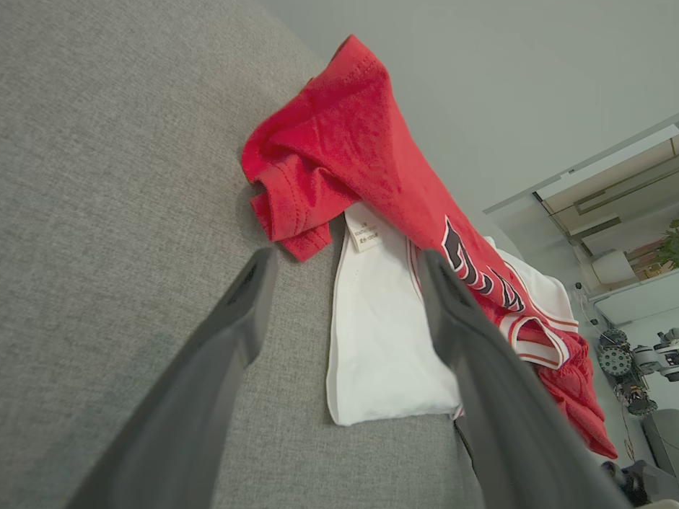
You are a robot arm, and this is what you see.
The camera is separated from the point at (491,70) by 65.1 centimeters.
The depth gap between the point at (646,494) and the farther point at (301,81) is 7.9 centimeters.
Measured from the camera, the farther of the point at (623,136) and the garment seen at (335,145) is the point at (623,136).
The distance from the camera to the point at (210,135) is 17.9 centimeters.
The camera is separated from the point at (640,42) by 59.6 centimeters.
The camera is separated from the point at (605,149) by 78.9 centimeters.
